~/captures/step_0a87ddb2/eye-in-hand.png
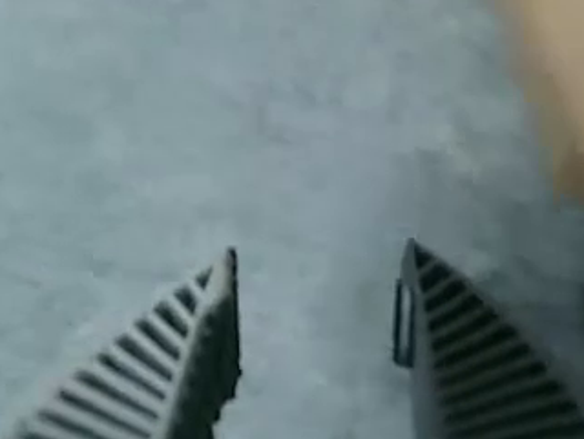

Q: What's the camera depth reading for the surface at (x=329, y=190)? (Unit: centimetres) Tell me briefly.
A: Somewhere near 26.6 cm.
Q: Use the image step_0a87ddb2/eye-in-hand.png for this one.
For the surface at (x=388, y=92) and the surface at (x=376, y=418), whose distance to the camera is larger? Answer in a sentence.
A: The surface at (x=388, y=92) is farther.
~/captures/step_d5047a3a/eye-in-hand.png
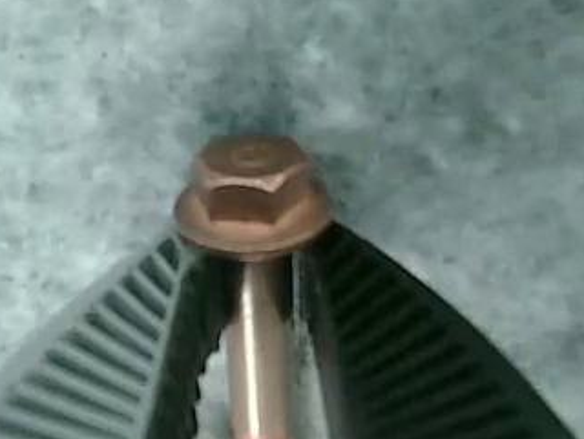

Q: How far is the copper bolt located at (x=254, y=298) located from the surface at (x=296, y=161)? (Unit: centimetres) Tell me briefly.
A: Around 2.2 cm.
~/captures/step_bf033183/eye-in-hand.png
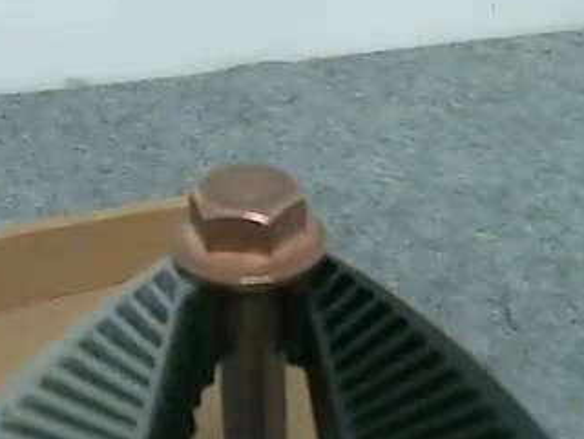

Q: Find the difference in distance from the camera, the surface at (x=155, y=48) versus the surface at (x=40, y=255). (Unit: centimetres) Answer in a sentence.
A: The gap is 19.0 cm.
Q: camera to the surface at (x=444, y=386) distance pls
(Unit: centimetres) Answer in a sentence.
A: I'd estimate 9.4 cm.
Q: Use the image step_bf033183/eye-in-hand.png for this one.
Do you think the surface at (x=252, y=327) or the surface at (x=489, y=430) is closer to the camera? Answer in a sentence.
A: The surface at (x=489, y=430) is closer to the camera.
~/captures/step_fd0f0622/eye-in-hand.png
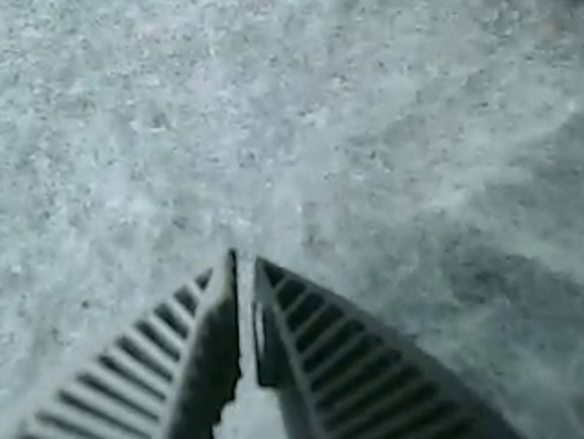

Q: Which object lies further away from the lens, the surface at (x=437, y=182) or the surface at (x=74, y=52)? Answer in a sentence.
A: The surface at (x=74, y=52) is deeper.
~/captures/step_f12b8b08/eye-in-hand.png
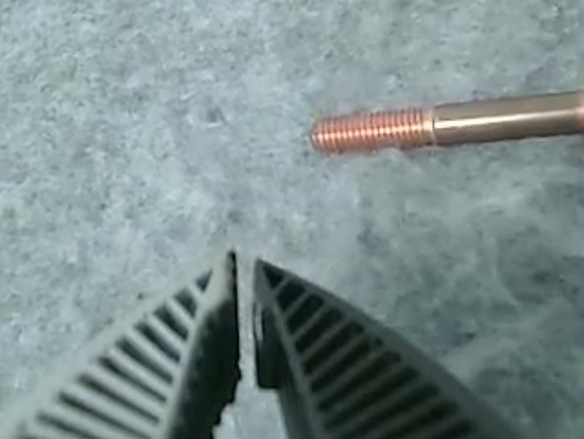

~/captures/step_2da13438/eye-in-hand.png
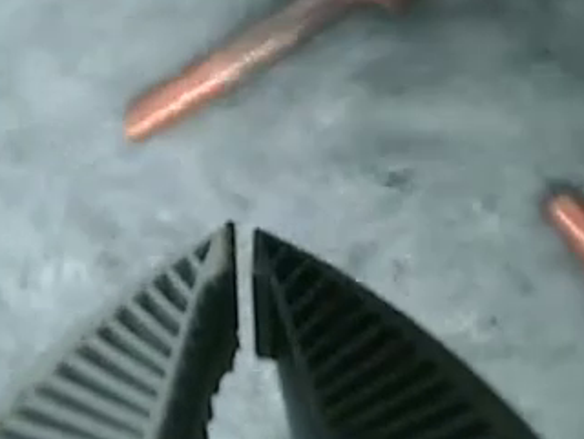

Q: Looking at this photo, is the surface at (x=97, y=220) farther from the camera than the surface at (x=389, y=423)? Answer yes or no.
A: yes
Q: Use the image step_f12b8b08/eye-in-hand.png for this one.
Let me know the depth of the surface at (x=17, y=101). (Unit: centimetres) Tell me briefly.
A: 21.1 cm or so.
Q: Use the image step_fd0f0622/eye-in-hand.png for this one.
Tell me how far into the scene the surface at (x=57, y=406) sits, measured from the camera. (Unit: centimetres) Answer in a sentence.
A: It's roughly 9.9 cm from the lens.
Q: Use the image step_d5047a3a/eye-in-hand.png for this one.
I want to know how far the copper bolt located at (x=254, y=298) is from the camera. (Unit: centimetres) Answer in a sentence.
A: The depth is 11.5 cm.
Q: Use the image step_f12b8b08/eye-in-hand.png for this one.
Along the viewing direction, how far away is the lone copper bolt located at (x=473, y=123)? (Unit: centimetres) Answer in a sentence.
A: The lone copper bolt located at (x=473, y=123) sits about 17.6 cm away.
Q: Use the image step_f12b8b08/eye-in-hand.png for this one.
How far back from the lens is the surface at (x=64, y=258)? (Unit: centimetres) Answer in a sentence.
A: Its depth is about 19.1 cm.
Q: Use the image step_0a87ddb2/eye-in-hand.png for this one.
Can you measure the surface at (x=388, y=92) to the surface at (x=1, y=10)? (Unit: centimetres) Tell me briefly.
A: Approximately 16.1 cm.
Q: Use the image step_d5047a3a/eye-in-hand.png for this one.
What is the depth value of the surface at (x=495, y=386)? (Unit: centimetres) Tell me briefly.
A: Somewhere near 9.1 cm.
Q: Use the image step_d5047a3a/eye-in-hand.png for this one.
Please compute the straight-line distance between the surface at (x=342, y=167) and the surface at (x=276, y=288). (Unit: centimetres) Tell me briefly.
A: Estimated: 1.9 cm.
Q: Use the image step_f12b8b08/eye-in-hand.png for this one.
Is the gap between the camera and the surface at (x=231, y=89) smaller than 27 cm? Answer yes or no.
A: yes
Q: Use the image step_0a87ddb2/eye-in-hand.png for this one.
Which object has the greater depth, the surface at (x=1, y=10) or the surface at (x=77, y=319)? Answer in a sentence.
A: The surface at (x=1, y=10) is the more distant one.
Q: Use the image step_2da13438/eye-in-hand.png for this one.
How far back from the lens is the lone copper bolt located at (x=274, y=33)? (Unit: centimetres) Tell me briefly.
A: 18.0 cm.
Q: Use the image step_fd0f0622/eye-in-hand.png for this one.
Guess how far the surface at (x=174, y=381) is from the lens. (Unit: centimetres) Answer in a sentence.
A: That's 10.3 cm.
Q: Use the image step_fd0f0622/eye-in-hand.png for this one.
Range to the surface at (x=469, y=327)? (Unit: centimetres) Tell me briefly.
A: Close to 16.6 cm.
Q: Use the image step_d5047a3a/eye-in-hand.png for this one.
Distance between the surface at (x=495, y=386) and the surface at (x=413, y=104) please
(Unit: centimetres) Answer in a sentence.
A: I get 4.1 cm.
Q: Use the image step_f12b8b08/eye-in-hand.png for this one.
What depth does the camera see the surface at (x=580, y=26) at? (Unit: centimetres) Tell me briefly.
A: Approximately 18.4 cm.
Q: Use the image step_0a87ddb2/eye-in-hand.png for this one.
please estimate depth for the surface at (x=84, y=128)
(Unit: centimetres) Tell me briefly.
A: 29.1 cm from the camera.
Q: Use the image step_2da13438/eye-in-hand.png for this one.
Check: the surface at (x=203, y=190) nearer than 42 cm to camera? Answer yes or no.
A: yes
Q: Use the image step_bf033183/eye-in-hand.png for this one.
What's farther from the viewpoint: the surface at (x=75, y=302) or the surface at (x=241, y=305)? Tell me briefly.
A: the surface at (x=75, y=302)
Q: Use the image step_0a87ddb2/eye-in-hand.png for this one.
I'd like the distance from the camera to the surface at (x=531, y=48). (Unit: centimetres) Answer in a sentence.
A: I'd say 25.5 cm.
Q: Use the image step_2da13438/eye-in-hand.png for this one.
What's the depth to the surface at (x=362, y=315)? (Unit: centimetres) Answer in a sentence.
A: It's 11.0 cm away.
